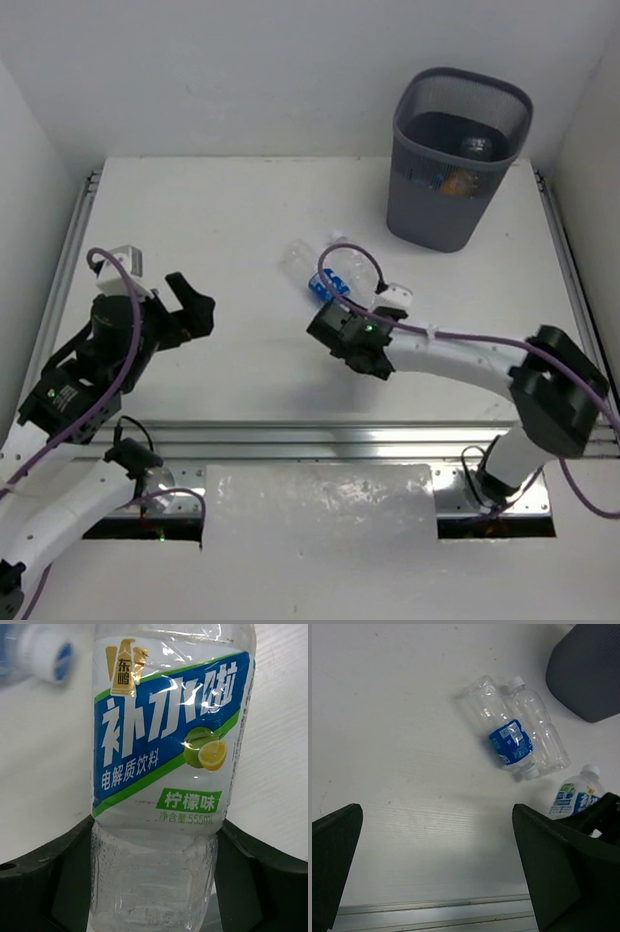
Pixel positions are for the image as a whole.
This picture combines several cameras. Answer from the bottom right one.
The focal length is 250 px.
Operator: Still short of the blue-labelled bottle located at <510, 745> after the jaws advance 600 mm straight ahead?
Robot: no
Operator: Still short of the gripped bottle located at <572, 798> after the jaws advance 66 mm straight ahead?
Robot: yes
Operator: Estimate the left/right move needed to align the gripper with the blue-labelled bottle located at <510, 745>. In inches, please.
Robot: 5 in right, more or less.
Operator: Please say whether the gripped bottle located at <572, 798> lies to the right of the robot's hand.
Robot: yes
